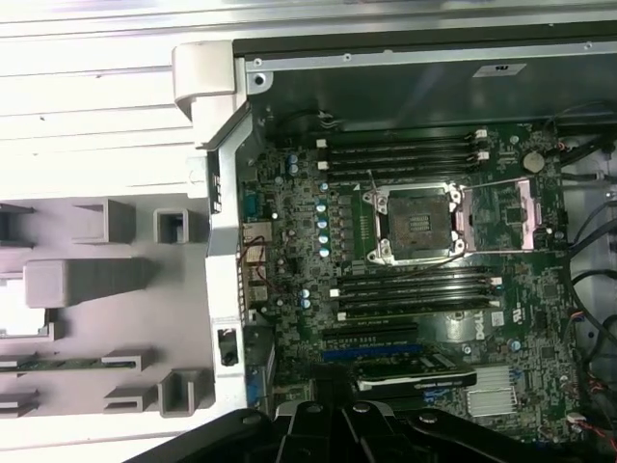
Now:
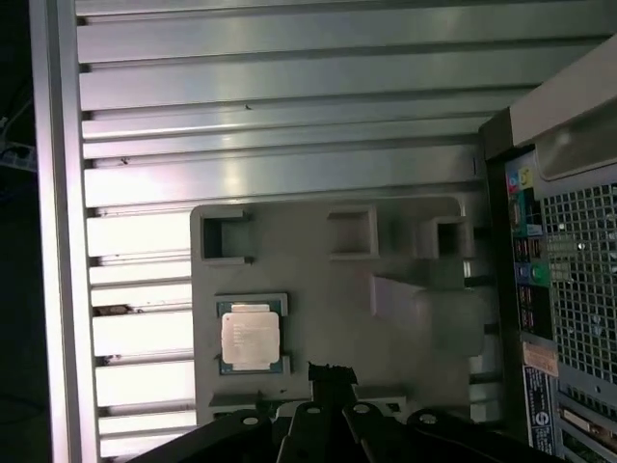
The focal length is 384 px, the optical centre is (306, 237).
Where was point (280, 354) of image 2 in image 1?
[45, 321]
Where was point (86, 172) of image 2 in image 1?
out of view
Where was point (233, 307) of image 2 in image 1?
[9, 282]
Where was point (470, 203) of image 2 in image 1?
hidden
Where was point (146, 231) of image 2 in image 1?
out of view
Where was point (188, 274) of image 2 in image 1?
out of view
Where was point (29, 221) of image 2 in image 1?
out of view
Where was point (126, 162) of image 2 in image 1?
out of view
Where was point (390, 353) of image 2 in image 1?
[145, 322]
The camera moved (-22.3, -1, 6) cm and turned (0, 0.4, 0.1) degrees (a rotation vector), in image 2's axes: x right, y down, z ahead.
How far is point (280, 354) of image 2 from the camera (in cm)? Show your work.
Same point in image 1: (45, 321)
Lens distortion: small
Corrected for the turn = (45, 321) rotated by (0, -0.4, -0.1) degrees = (41, 322)
Parallax in x = 41 − 280 = -239 px
Pixels from centre = 41 − 306 = -265 px
Depth = (focal length × move right − pixels from centre × move ahead) / parallax = (384 × (-22.3) − (-265) × 6) / (-239) = (-8563.2 − (-1590)) / (-239) = -6973.2 / (-239) = 29.2 cm
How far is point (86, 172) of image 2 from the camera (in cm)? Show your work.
Same point in image 1: out of view, so can't triangulate
Estimated depth ≈ 30.6 cm
